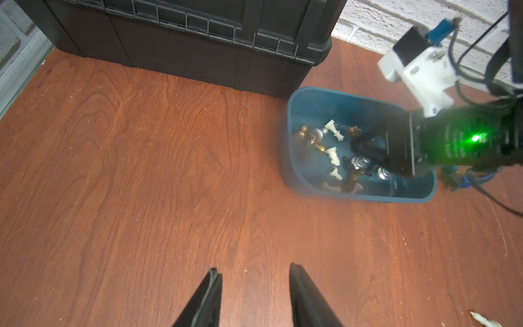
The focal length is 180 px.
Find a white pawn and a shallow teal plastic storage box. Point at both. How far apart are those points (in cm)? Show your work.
White pawn: at (329, 125), depth ≈ 34.2 cm
Shallow teal plastic storage box: at (316, 105), depth ≈ 32.2 cm
Offset across the image ≈ 4.2 cm
Depth offset = 34.2 − 32.2 = 2.0 cm
Distance = √(offset across the image² + depth offset²) = √(4.2² + 2.0²) = 4.7 cm
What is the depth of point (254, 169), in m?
0.294
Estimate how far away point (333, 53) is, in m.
0.442
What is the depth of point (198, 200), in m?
0.261
